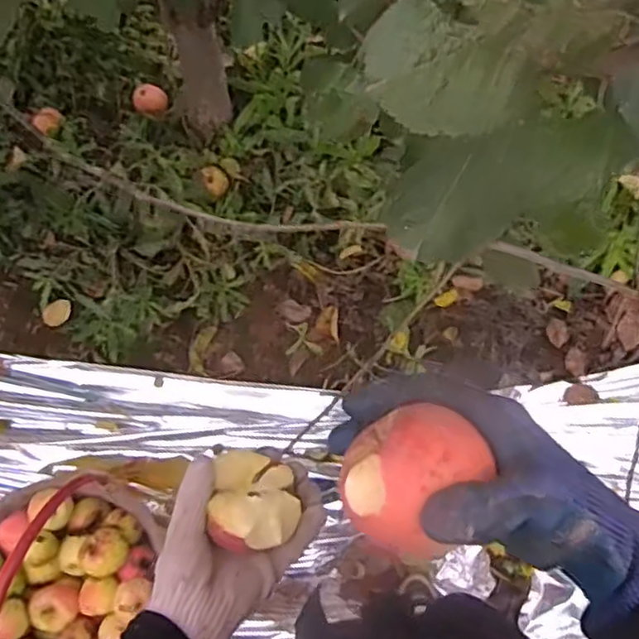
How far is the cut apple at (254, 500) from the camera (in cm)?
51.1
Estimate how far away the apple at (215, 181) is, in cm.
143.3
